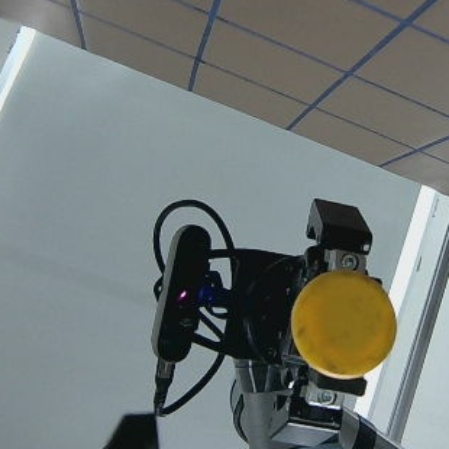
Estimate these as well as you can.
Measured from the camera, the yellow cap at x=343, y=320 is 28.6 centimeters away.
The span of the yellow cap at x=343, y=320 from edge to edge is 4.5 centimeters.
